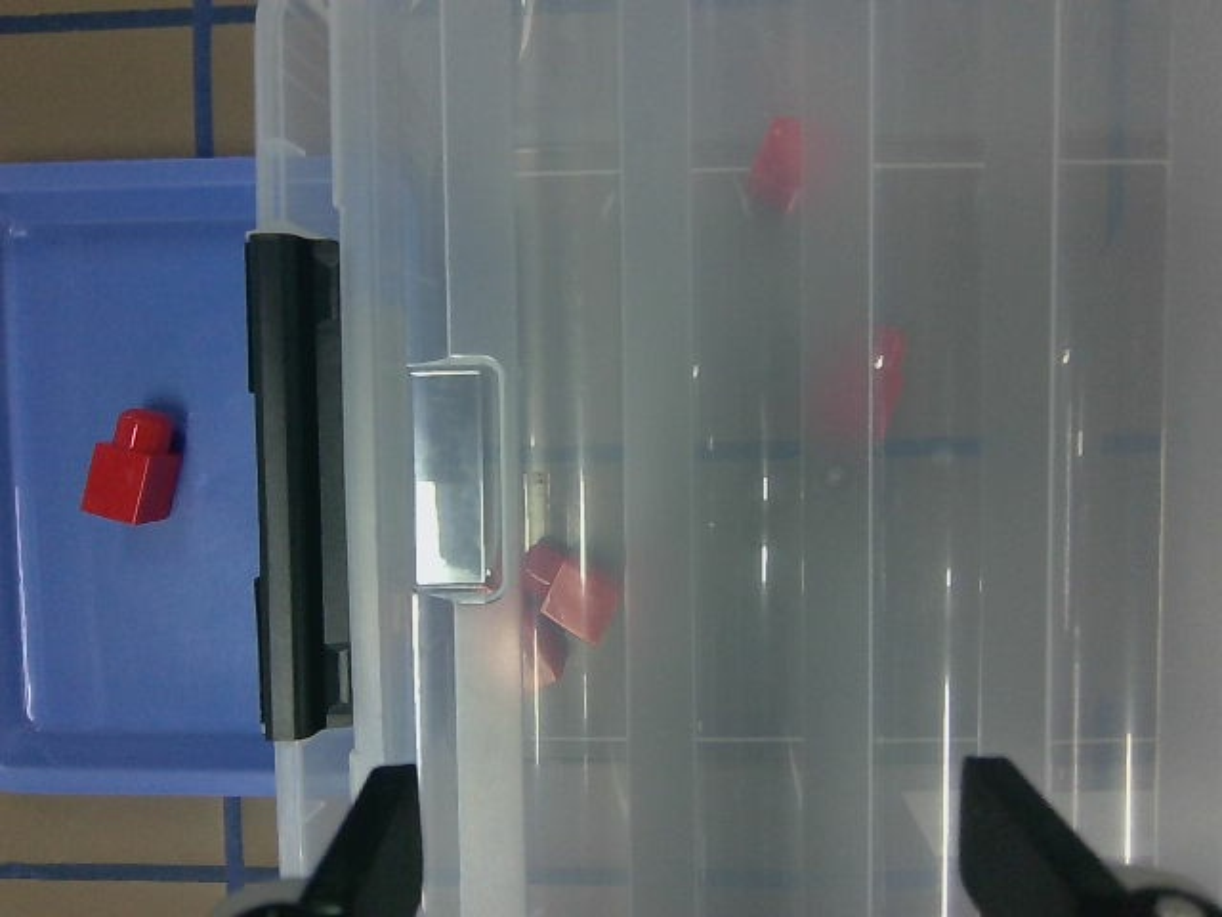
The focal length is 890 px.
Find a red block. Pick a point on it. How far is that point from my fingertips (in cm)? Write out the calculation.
Where the fingertips would meet: at (684, 779), depth ≈ 16.0 cm
Red block: at (134, 469), depth ≈ 45.3 cm
Ahead = object depth − fingertip depth = 45.3 − 16.0 = 29.3 cm
Right of the fingertips ≈ -25.9 cm
Down from the fingertips ≈ -5.4 cm
Total distance = √(ahead² + right² + down²) = √(29.3² + (-25.9)² + (-5.4)²) = 39.5 cm
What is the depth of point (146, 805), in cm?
49.1
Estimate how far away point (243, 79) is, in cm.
46.5
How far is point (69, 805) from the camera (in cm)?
49.3
